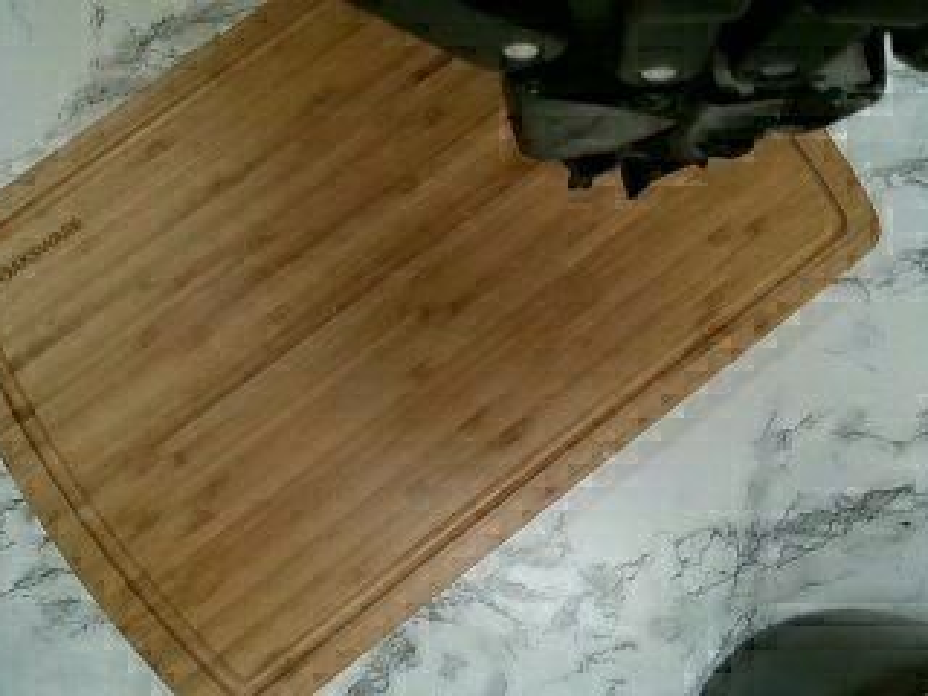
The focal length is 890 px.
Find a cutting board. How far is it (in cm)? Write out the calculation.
Location: (378, 378)
Edge pixels: (207, 47), (560, 492)
Size in pixels = sqrt((560 - 207)^2 + (492 - 47)^2) = 568 px
True size ≈ 29.3 cm
Depth = focal length * true size / size in pixels = 890 * 29.3 / 568 = 45.9 cm
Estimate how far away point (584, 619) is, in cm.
41.6
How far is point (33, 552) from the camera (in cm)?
42.9
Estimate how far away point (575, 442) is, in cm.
42.5
